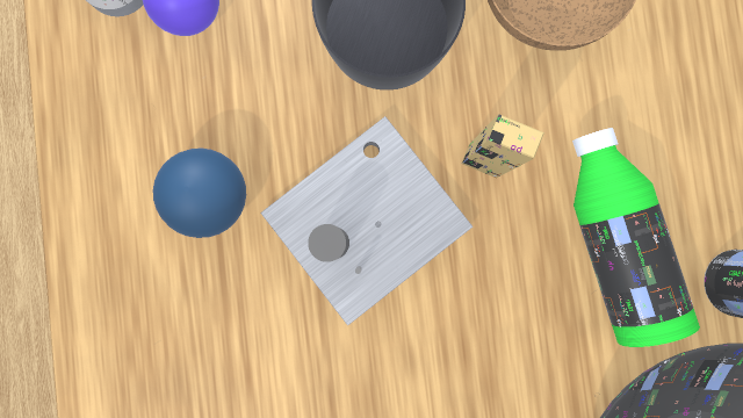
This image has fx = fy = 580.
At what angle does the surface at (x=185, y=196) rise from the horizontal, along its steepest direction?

approx. 9°

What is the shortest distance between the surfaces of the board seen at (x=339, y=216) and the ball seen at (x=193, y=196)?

approx. 14 mm

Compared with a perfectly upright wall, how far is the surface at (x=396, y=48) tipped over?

approx. 90°

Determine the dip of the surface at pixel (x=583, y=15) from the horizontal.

approx. 41°

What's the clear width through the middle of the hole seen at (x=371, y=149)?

approx. 13 mm

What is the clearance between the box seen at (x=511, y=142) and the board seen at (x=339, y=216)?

approx. 27 mm

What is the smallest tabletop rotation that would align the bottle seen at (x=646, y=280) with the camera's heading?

approx. 18°

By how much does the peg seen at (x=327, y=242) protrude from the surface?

approx. 64 mm

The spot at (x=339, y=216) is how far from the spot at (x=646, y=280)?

approx. 225 mm

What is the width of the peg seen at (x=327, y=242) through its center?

approx. 25 mm

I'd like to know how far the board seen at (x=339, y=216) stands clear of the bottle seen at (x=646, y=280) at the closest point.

approx. 78 mm

